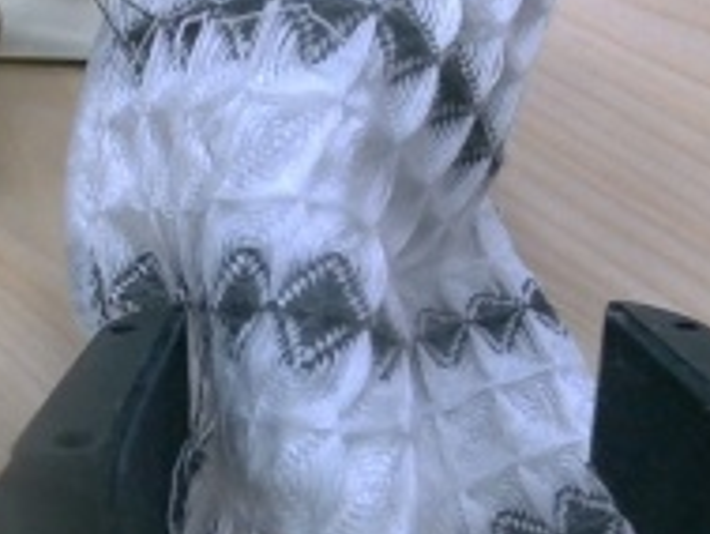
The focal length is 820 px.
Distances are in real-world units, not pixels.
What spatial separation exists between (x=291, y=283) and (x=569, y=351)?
0.073m

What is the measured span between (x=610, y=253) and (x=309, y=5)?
0.094 m

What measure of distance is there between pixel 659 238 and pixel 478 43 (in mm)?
86

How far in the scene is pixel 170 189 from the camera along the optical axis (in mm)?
87

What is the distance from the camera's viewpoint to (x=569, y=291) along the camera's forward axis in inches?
6.11

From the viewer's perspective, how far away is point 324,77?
0.270ft

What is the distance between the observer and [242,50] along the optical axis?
0.281ft

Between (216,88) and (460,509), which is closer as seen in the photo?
(216,88)

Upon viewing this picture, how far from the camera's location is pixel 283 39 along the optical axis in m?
0.085

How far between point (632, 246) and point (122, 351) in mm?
110

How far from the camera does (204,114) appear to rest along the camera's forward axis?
0.084 metres

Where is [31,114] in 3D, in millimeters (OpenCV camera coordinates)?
(-72, -34, 180)

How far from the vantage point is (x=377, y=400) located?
8.3 centimetres

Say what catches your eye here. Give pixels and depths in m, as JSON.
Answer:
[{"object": "patterned white cloth", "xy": [355, 332], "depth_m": 0.079}]

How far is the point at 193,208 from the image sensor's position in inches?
3.24

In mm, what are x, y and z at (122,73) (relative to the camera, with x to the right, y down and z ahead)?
(-28, -23, 97)

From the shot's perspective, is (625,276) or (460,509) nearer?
(460,509)
